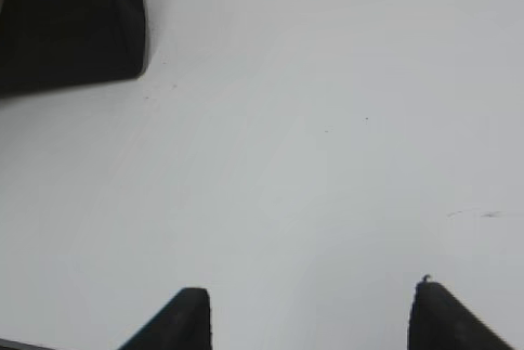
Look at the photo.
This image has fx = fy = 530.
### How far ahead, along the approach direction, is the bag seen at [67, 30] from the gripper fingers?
33.9 cm

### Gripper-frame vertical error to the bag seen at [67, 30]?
3.3 cm up

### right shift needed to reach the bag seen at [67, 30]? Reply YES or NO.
NO

